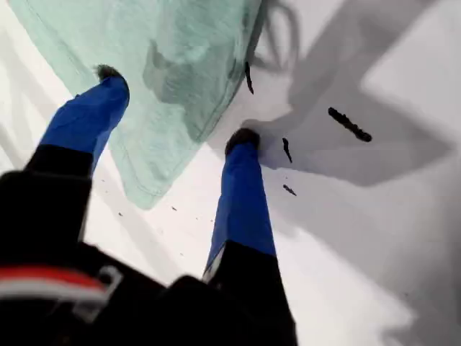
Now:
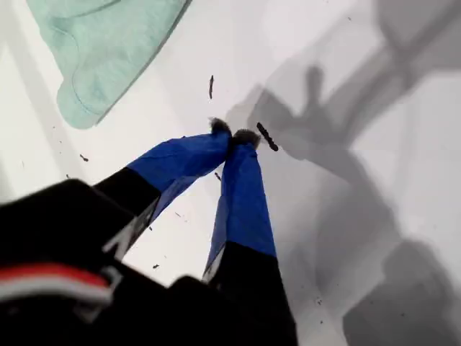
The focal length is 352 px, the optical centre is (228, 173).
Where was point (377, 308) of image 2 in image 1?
out of view
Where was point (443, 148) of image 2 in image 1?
out of view
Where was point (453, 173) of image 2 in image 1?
out of view
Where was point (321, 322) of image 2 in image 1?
out of view
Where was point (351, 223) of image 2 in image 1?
out of view
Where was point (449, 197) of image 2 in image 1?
out of view
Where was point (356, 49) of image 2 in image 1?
out of view
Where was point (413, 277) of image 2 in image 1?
out of view
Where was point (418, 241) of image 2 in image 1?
out of view
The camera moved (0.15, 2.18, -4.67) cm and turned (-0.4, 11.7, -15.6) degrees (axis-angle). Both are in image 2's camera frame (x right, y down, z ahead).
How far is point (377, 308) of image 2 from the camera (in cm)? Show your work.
Same point in image 1: out of view, so can't triangulate
Depth ≈ 15.3 cm
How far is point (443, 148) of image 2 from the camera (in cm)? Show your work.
Same point in image 1: out of view, so can't triangulate
Depth ≈ 12.3 cm
